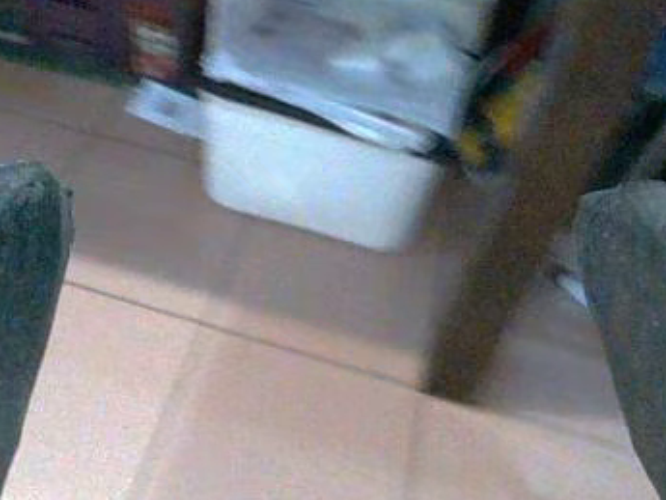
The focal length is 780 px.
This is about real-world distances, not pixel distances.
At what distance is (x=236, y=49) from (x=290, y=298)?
0.322 meters

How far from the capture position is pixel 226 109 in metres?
0.947

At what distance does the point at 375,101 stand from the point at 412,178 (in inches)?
4.25

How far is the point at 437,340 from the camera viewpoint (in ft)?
2.990

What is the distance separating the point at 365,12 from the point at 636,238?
3.139 ft

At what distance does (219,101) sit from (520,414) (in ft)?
1.675

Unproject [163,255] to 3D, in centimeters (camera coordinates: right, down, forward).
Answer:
(-22.5, 0.7, 103.3)

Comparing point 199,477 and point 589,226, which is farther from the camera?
point 199,477

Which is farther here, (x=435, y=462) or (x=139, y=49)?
(x=139, y=49)

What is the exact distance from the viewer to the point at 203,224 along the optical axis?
1077 mm

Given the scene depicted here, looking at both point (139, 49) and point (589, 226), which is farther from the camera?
point (139, 49)

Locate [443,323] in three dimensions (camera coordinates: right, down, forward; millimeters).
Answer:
(119, 78, 894)

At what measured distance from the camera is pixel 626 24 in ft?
1.878

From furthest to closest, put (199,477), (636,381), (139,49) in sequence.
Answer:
(139,49)
(199,477)
(636,381)

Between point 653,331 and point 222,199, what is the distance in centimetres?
102.5

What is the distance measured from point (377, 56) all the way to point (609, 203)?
0.863 m

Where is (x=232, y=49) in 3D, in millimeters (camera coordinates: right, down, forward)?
(-120, -241, 917)

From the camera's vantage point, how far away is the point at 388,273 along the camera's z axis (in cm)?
106.4

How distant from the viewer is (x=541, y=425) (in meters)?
0.961

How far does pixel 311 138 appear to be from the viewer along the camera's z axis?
3.090ft

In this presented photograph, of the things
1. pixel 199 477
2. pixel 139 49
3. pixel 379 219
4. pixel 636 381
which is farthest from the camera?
pixel 139 49

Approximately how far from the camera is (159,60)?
122.3 centimetres

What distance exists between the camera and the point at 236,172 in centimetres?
103.7
